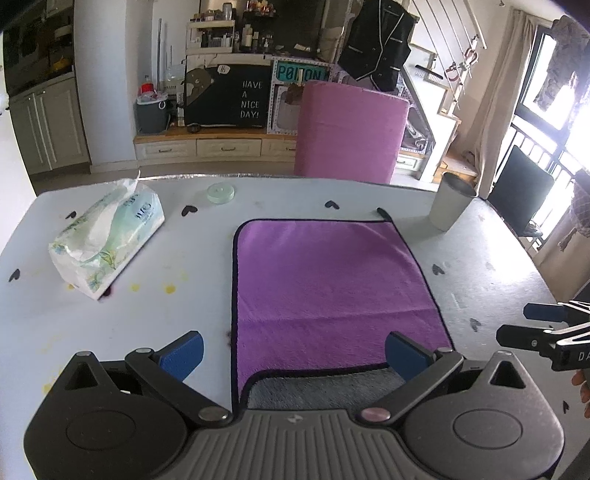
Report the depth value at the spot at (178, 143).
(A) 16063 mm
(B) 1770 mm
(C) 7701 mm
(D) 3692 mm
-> B
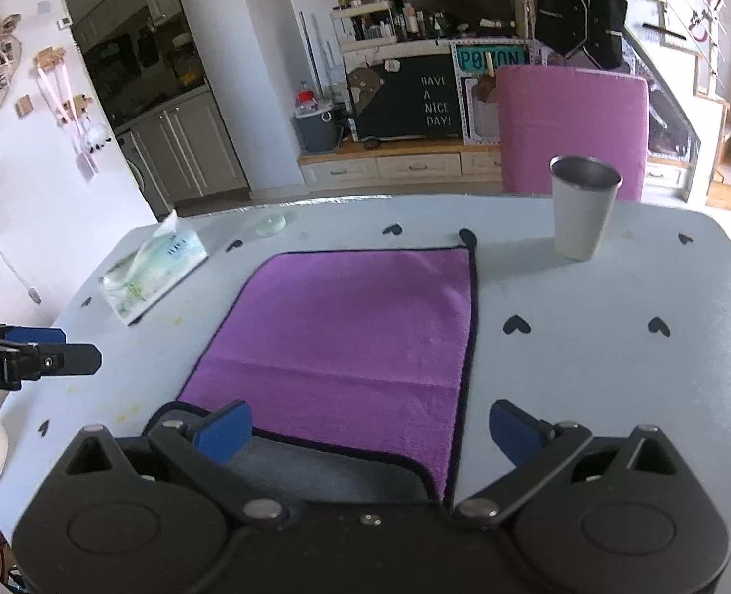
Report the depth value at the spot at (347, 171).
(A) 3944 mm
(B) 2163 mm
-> B
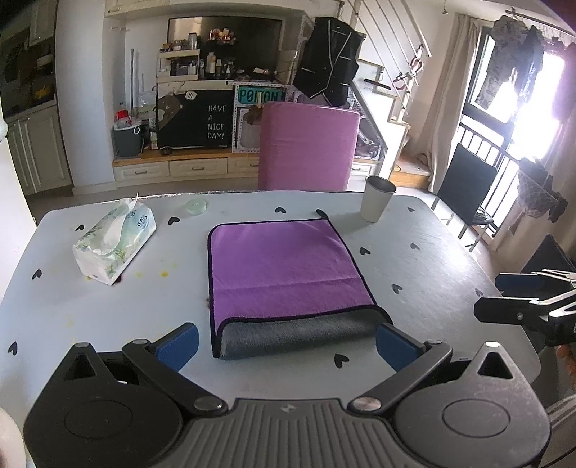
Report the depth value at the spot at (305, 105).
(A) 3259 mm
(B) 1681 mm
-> B
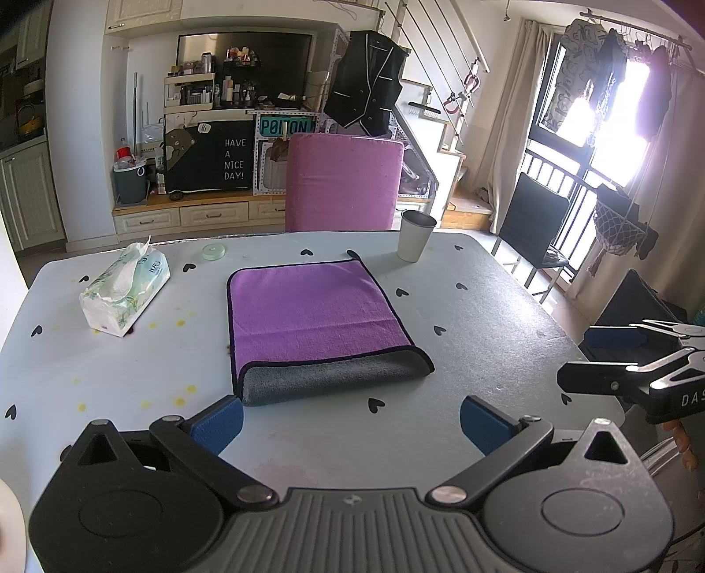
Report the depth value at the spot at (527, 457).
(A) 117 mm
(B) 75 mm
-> B
